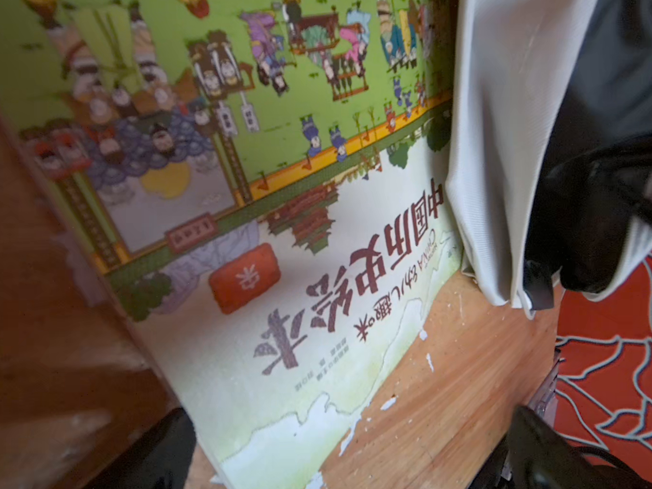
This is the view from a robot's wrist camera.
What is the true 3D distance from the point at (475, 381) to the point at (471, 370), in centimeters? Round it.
I'd say 2 centimeters.
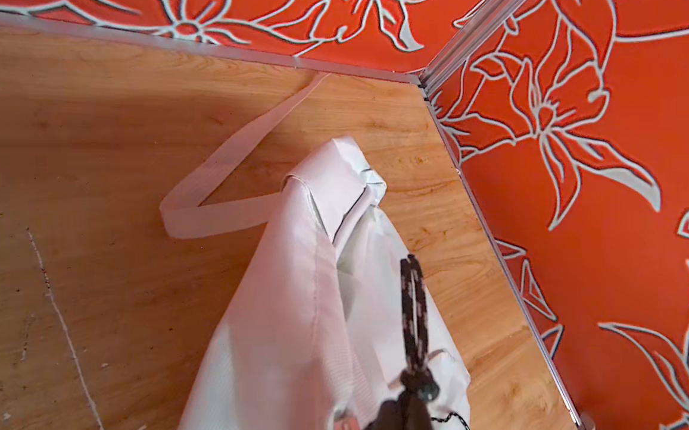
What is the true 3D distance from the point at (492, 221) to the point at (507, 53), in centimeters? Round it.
I'd say 29 centimeters.
